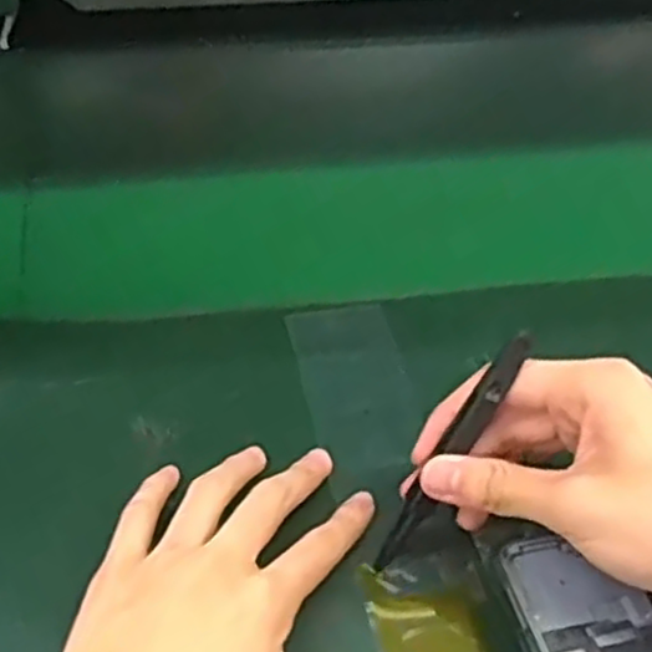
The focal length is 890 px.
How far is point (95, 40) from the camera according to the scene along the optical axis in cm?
67.4

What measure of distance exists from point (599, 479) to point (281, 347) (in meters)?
0.184

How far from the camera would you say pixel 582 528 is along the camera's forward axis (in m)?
0.312

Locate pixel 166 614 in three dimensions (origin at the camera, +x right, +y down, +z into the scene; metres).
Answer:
(-0.055, 0.100, 0.297)

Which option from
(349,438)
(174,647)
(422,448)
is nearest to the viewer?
(174,647)

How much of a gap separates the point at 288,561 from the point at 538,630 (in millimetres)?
95

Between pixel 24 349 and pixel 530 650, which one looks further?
pixel 24 349

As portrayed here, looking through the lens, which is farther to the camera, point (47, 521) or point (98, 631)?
point (47, 521)

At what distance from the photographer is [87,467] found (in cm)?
38.9

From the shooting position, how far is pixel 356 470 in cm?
40.2

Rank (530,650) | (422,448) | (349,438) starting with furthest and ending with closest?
(349,438) → (422,448) → (530,650)

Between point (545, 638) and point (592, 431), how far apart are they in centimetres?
7.8

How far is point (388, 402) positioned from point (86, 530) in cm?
15.3

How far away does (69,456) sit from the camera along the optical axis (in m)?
0.391

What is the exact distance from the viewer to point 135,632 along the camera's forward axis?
29.3cm

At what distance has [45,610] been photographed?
0.338 m

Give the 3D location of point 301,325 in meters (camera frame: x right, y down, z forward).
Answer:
(-0.013, 0.000, 0.456)

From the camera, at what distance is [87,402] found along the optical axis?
1.355 ft

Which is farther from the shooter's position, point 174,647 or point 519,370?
point 519,370

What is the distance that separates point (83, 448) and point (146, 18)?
1.328ft

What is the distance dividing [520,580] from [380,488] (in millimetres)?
80

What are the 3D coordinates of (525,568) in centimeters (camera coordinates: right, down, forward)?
(7.7, 9.3, 34.0)

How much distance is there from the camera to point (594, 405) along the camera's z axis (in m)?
0.322
